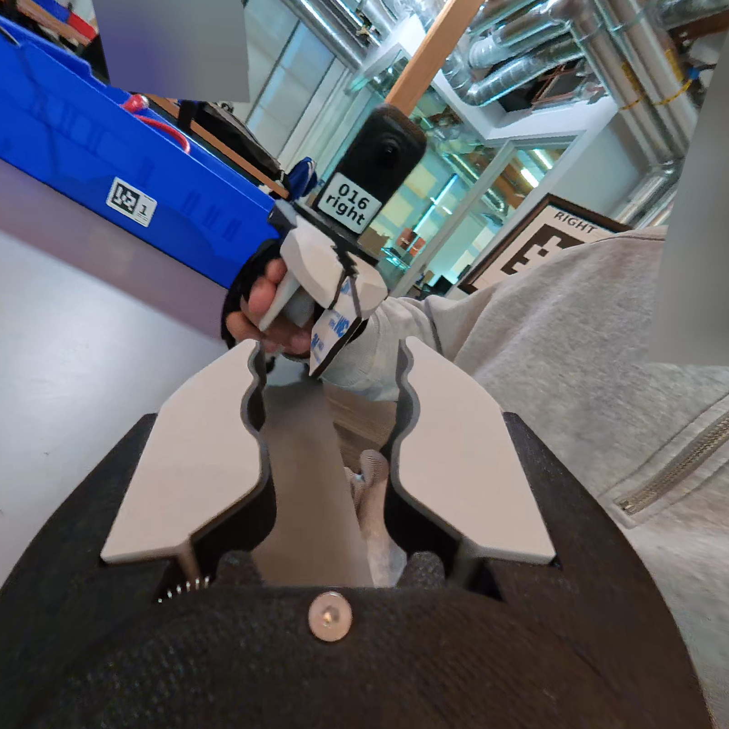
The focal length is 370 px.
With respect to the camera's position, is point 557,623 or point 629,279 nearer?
point 557,623

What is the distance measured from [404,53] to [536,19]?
183.2 centimetres

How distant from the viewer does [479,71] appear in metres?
3.708

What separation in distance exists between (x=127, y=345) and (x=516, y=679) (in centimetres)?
25.9

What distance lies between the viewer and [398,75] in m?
4.607

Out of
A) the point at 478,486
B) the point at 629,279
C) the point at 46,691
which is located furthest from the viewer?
the point at 629,279

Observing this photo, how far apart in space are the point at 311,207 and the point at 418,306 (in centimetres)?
22.5

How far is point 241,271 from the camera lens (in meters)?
0.226

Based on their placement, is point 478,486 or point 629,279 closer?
point 478,486

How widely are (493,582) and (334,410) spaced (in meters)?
0.431

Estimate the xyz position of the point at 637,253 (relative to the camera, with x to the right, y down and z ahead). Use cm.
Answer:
(19.5, -8.1, 28.5)

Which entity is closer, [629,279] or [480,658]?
[480,658]

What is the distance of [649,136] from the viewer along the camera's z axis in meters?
2.638

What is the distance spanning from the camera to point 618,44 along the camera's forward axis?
7.189 ft

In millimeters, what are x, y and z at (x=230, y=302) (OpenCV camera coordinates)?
(-93, -42, 241)

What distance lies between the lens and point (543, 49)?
2.931 metres

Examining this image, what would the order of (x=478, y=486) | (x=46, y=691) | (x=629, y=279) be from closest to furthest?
(x=46, y=691), (x=478, y=486), (x=629, y=279)

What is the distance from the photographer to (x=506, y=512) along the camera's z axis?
7.0cm

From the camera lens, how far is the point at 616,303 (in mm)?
282

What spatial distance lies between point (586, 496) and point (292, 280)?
14.8cm

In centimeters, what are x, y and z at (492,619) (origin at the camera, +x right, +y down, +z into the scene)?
(1.7, 3.5, 5.1)

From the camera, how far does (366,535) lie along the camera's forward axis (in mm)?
292

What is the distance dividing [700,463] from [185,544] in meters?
0.267
